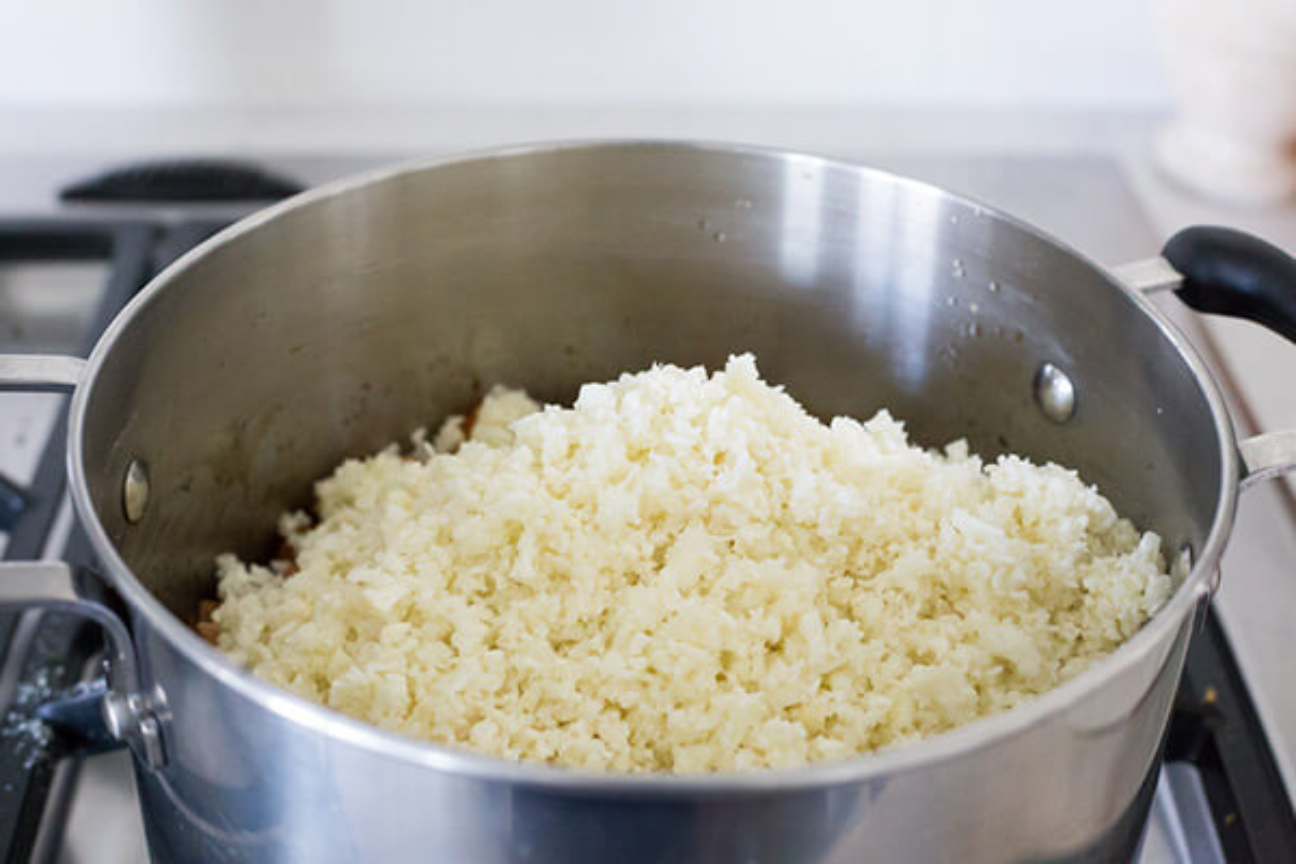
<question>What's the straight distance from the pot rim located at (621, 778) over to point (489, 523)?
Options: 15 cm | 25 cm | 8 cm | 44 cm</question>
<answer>15 cm</answer>
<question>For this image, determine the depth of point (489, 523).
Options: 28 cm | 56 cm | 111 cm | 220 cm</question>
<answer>56 cm</answer>
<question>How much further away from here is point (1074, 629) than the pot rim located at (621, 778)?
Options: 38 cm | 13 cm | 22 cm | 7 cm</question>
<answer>13 cm</answer>
